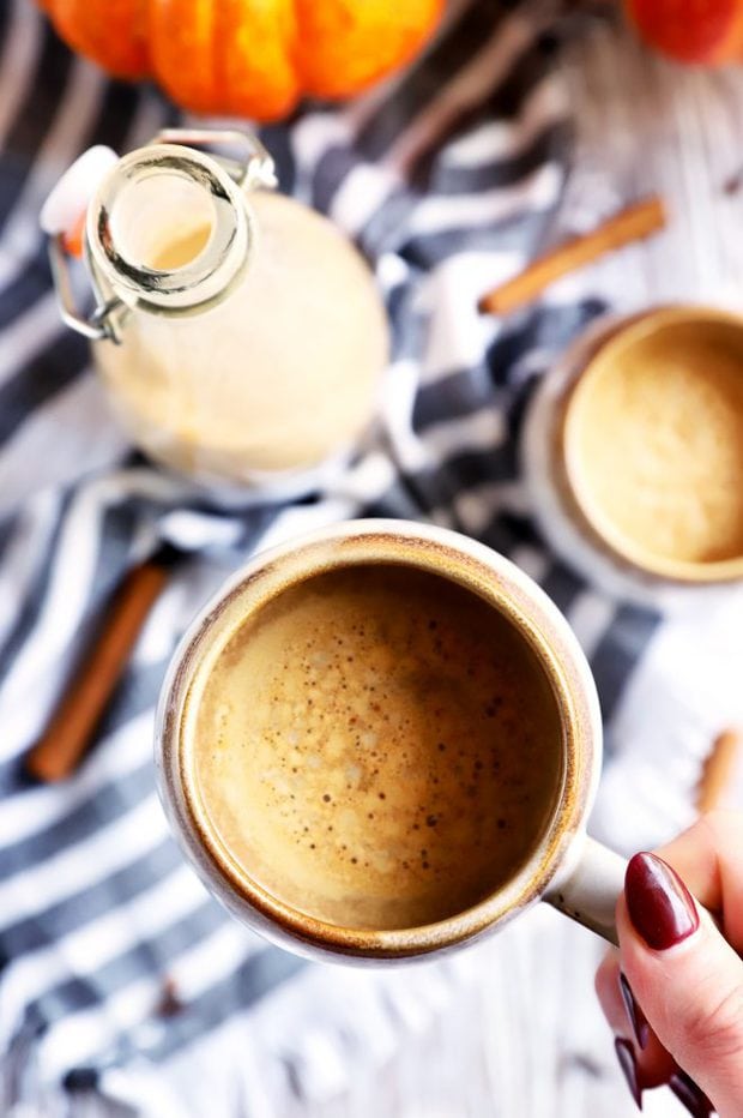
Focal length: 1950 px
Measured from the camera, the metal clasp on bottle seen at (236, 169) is 47.0 centimetres away.
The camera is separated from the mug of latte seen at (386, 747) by 45.4 centimetres.
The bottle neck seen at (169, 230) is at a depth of 46.7 centimetres.
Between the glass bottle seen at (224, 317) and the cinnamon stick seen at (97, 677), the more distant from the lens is the cinnamon stick.
